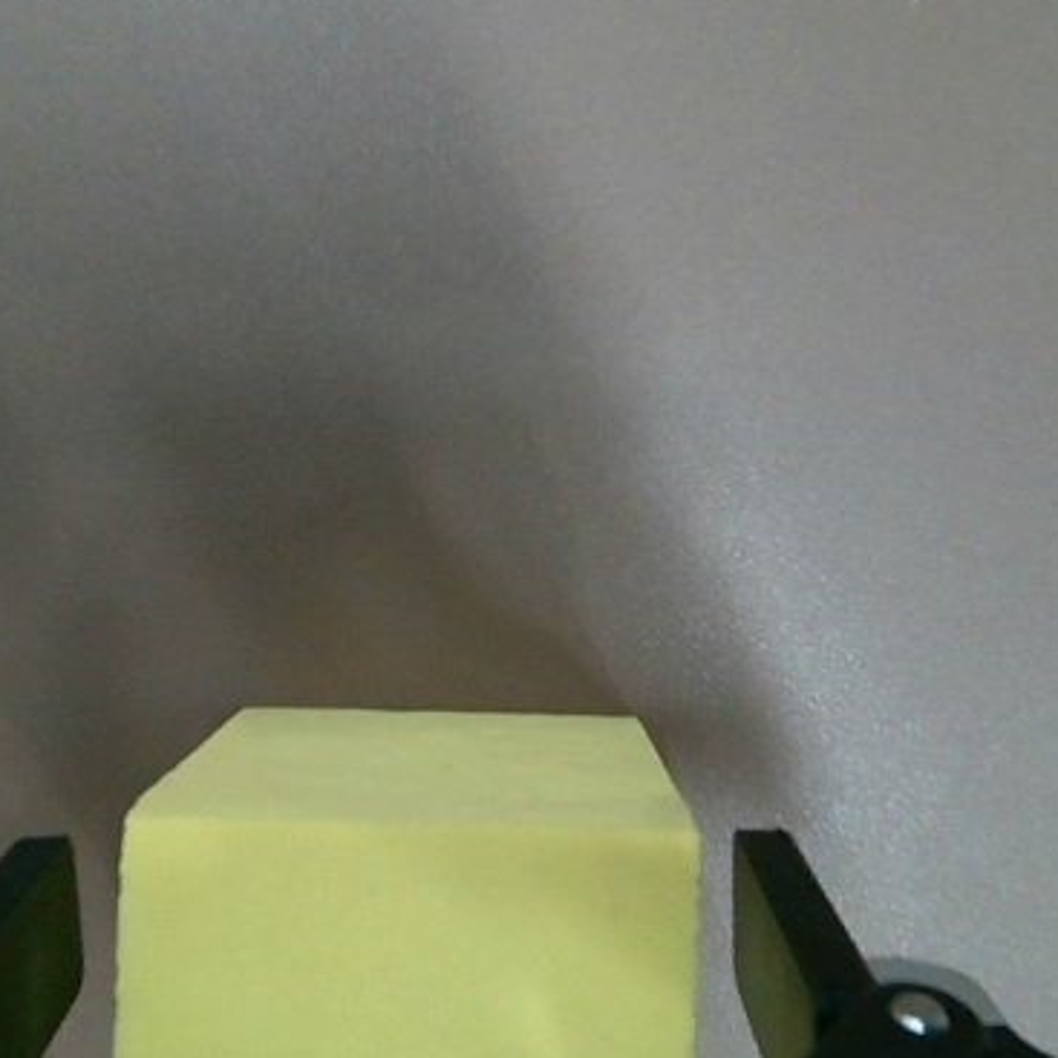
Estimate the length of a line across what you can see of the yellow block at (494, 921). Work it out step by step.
Physical span ≈ 5.9 cm
Edge pixels: (122, 921), (696, 921)
Span in pixels = 696 - 122 = 574 px
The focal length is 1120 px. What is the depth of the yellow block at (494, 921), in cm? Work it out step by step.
Distance from the camera = focal length * physical span / span in pixels = 1120 * 5.9 / 574 = 11.5 cm
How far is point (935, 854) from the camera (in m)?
0.175
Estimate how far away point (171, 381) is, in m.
0.179
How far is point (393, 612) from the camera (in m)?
0.177
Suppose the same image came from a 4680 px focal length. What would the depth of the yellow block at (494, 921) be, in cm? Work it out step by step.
Distance from the camera = focal length * physical span / span in pixels = 4680 * 5.9 / 574 = 48.1 cm
